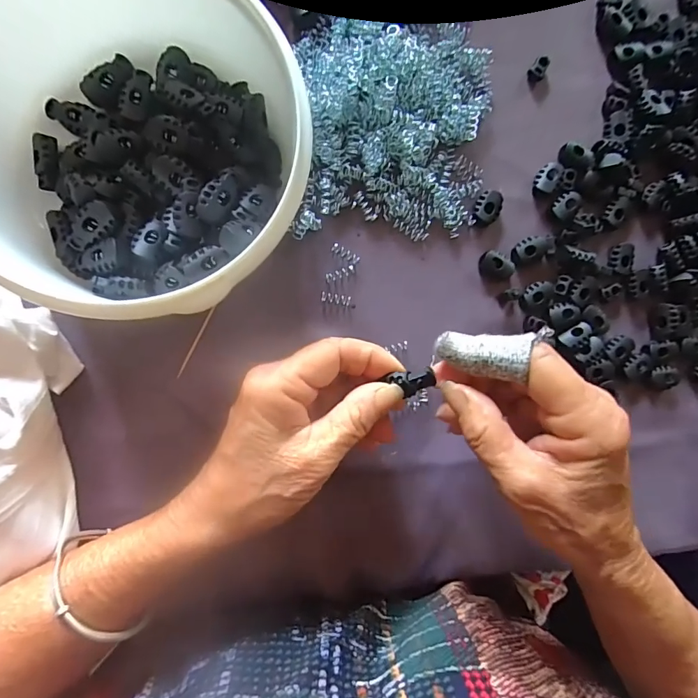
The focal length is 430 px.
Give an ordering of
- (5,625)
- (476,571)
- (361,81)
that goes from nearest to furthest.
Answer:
1. (5,625)
2. (361,81)
3. (476,571)

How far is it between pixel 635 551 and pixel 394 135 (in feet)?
0.833

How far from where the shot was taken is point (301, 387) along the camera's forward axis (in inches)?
8.07

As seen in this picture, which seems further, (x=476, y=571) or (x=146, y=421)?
(x=476, y=571)

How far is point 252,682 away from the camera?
20.6 cm

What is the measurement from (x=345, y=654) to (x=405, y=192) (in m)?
0.264

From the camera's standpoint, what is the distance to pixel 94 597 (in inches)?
7.83

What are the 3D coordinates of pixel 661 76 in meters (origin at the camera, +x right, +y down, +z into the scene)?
(0.210, -0.184, 0.291)

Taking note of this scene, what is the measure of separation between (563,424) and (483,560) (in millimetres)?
146

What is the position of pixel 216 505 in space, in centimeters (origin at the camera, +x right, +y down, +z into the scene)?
(-6.1, 7.2, 19.9)

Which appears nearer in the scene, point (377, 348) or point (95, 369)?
point (377, 348)

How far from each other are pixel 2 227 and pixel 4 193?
2.2 centimetres

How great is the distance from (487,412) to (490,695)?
126mm

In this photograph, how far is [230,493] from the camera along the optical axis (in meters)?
0.198

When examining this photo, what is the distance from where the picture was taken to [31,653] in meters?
0.197

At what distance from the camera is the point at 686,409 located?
309 mm

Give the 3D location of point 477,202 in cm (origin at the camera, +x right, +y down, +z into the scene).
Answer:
(8.3, -9.5, 27.9)

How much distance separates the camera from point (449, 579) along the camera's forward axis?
282 mm

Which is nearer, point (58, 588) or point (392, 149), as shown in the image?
point (58, 588)

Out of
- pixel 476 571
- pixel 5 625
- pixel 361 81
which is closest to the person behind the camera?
pixel 5 625

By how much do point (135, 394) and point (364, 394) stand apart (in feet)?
0.457

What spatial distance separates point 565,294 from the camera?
0.287 m

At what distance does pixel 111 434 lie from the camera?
0.253 m
